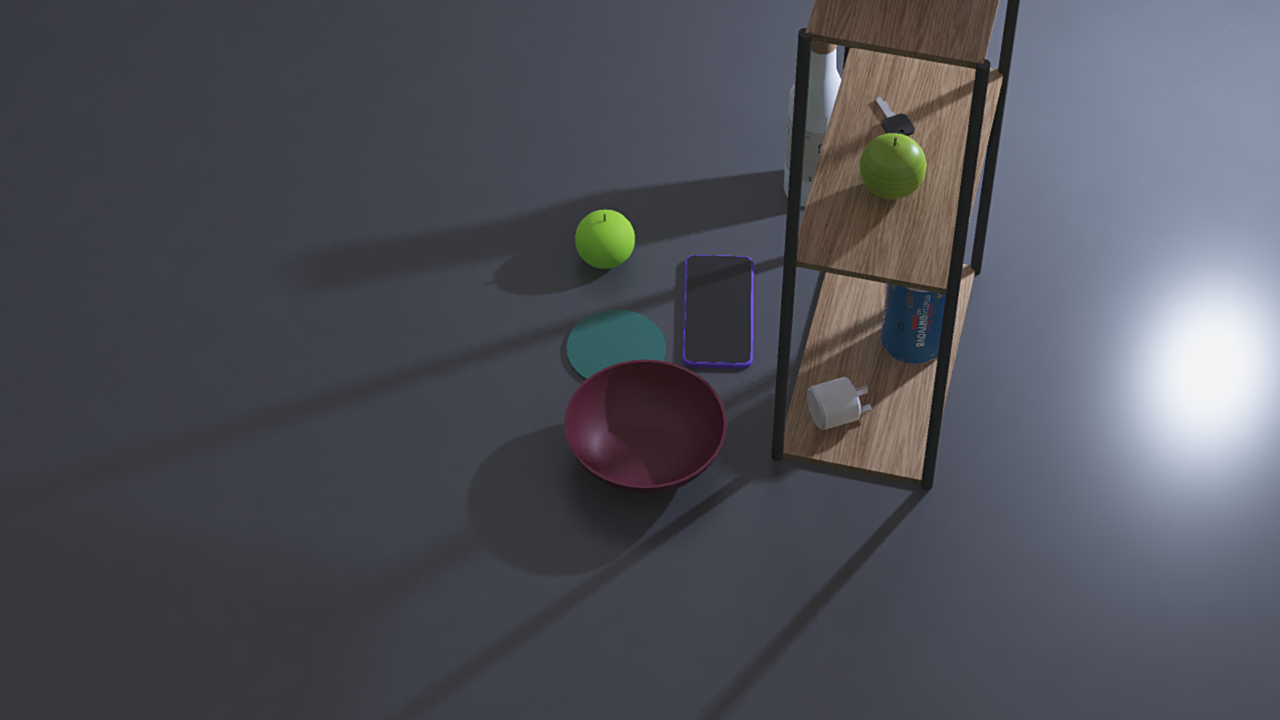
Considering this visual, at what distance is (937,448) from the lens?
2.80 metres

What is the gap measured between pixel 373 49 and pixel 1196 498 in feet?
3.44

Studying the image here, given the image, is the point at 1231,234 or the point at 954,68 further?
the point at 1231,234

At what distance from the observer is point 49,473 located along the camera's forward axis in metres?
2.85

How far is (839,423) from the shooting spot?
2.87 m

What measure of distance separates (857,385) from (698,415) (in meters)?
0.17

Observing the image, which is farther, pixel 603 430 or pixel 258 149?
pixel 258 149

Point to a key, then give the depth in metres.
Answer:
(895, 121), 2.746 metres

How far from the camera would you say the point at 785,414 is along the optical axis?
9.229 feet

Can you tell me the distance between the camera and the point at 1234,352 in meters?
2.96

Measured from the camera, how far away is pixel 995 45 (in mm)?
3236

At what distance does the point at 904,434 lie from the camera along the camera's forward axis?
113.32 inches

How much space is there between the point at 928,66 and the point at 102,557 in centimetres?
92.9

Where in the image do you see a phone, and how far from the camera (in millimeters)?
(718, 312), 2977 millimeters

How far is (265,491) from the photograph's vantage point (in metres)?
2.84

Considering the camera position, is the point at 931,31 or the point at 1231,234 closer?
the point at 931,31

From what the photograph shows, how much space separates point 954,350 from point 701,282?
0.893 ft

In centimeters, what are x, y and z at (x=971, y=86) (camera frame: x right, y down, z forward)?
(31.9, -26.3, 278.0)

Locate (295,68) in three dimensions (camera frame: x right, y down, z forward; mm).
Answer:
(-383, -324, 3209)
